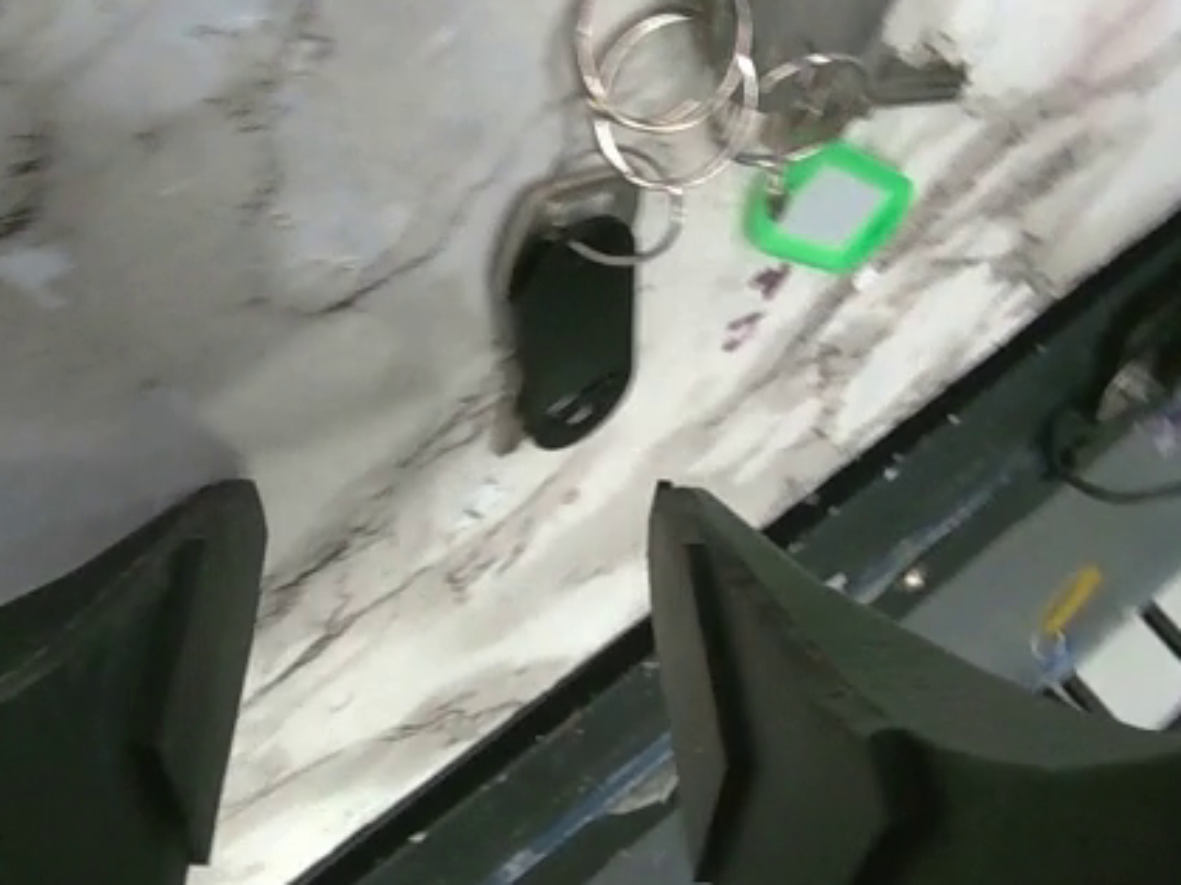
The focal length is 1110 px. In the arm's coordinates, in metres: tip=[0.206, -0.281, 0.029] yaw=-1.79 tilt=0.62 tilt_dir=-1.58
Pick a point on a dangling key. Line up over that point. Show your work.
Dangling key: at (562, 302)
Spot straight below the gripper: (379, 429)
Error right in the image ≈ 0.030 m
Error up in the image ≈ 0.013 m
Image right, in the arm's axes = (cos(yaw), sin(yaw)) = (cos(-1.79), sin(-1.79)) = (-0.217, -0.976)
Image up, in the arm's axes = (-sin(yaw), cos(yaw)) = (0.976, -0.217)
Move = error right × image right + error up × image up = 0.030 × (-0.217, -0.976) + 0.013 × (0.976, -0.217) = (0.006, -0.032) m
New position = tip + move = (0.206, -0.281) + (0.006, -0.032) = (0.212, -0.313) m
Distance to move = √(0.006² + (-0.032)²) = 0.033 m
Lined up already (within 0.02 m)? 0.033 ≥ 0.02, so no
